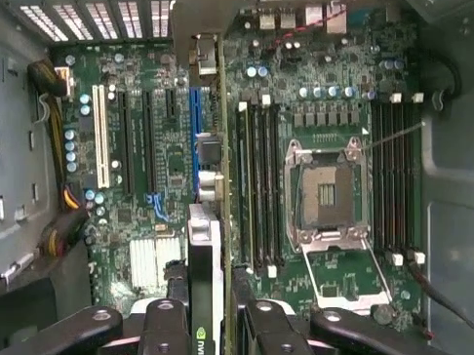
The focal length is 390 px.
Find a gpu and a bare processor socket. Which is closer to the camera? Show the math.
Gpu: pixel (206, 313), depth ≈ 13.3 cm
Bare processor socket: pixel (328, 191), depth ≈ 34.8 cm
Compare the depths: 13.3 < 34.8
Closer to the camera: gpu
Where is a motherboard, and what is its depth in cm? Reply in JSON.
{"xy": [138, 245], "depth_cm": 33.8}
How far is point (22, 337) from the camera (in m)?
0.208
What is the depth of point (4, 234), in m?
0.220
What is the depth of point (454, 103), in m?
0.316
